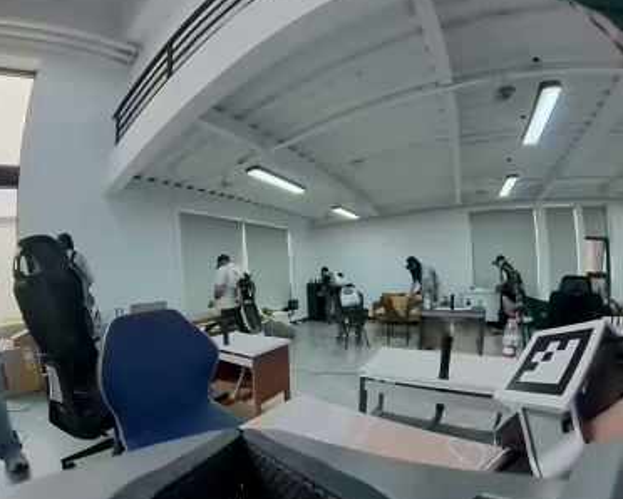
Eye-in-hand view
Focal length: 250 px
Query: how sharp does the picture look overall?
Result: a bit soft and grainy
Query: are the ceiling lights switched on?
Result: yes, the ceiling lights are on.
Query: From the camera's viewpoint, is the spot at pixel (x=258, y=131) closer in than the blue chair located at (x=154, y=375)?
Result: no
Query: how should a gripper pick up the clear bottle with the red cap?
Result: grip it gently around the middle and keep it upright so it doesn't get squashed or tip over.
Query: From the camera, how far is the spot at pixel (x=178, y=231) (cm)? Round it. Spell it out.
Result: three hundred sixty-three centimetres
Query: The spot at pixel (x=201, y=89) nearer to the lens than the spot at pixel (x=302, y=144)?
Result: yes
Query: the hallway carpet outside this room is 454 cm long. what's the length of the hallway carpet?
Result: the hallway carpet is 454 cm long.
